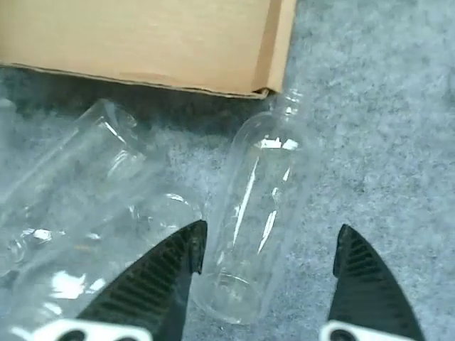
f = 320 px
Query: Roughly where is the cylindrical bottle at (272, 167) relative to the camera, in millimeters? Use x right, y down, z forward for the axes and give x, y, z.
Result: (20, -2, 170)
